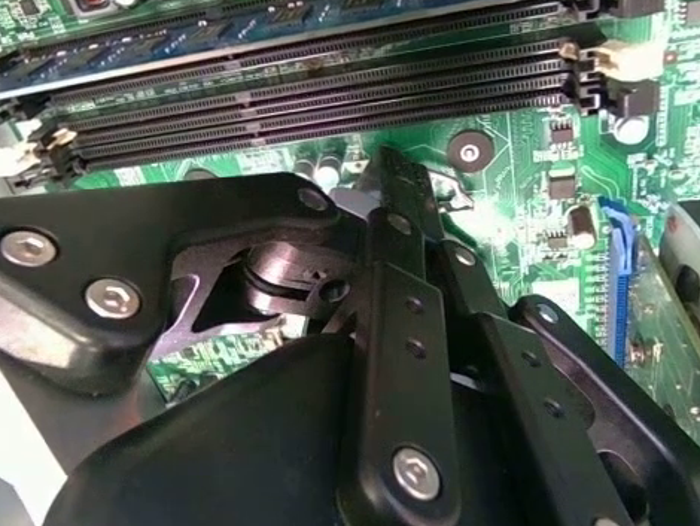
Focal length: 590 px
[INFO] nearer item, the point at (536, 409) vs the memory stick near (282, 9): the point at (536, 409)
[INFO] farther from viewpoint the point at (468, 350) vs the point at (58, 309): the point at (468, 350)
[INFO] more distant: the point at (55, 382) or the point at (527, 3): the point at (527, 3)
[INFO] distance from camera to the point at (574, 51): 12.5 cm
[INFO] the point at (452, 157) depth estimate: 15.2 cm
